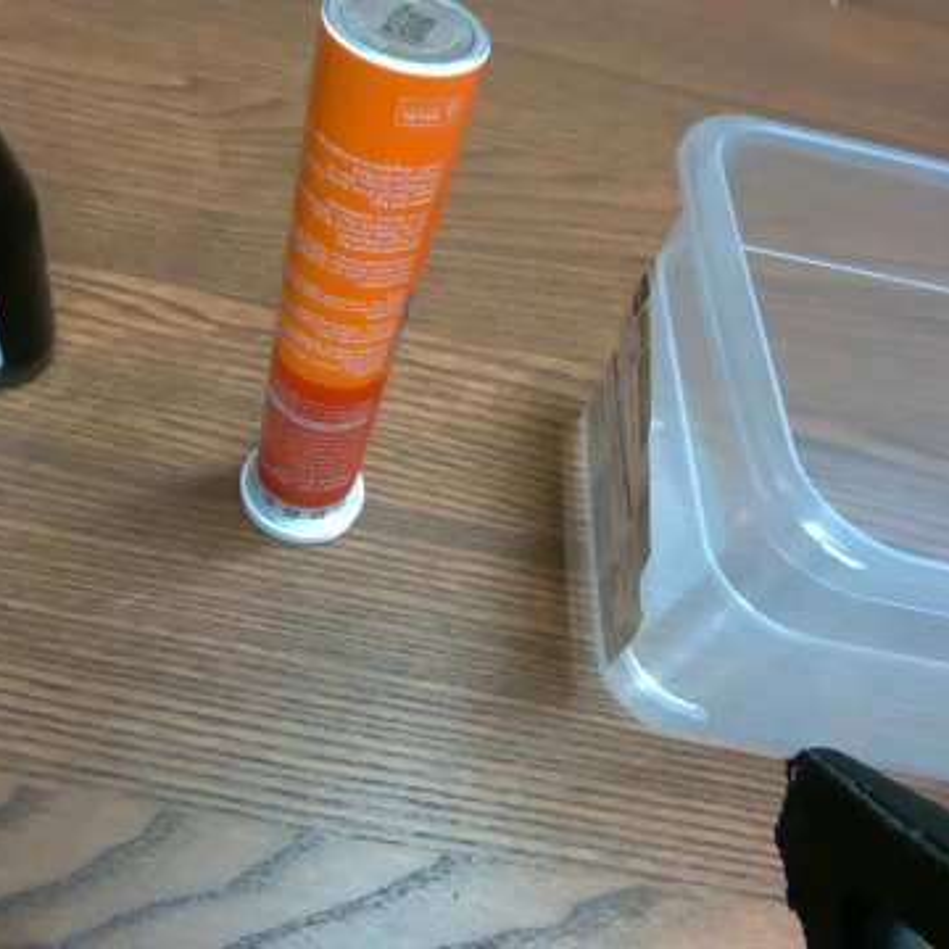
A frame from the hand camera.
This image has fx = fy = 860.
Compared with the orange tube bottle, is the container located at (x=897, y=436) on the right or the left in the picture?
Right.
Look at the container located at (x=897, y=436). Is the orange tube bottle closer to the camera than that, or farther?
Closer.
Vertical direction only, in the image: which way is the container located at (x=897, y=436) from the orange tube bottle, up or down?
Down.
